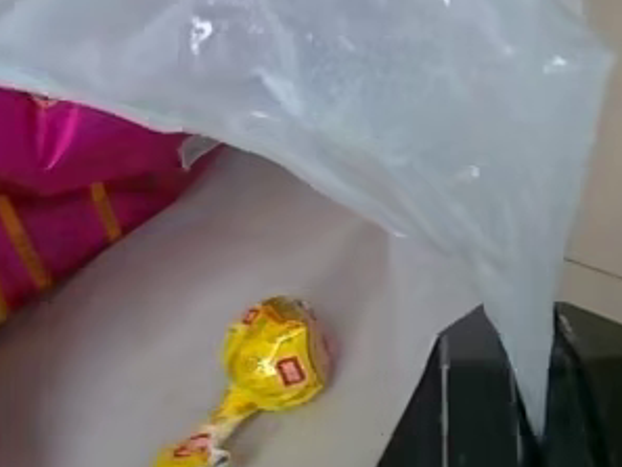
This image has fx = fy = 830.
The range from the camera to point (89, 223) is 212 millimetres.
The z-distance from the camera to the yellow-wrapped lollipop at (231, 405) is 171 millimetres.
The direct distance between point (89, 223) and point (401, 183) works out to 139 millimetres.
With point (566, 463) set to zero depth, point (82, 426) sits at 131 millimetres.
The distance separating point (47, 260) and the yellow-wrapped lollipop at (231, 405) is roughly 65 millimetres.
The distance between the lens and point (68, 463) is 187 millimetres.
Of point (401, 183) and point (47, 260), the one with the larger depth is point (47, 260).
